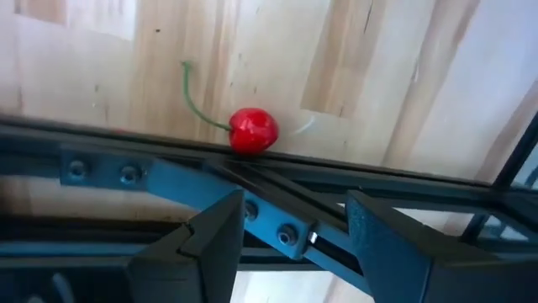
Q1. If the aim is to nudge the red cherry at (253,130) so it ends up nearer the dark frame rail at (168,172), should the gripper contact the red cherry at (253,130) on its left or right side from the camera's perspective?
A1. right

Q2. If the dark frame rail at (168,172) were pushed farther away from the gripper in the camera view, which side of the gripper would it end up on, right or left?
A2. left

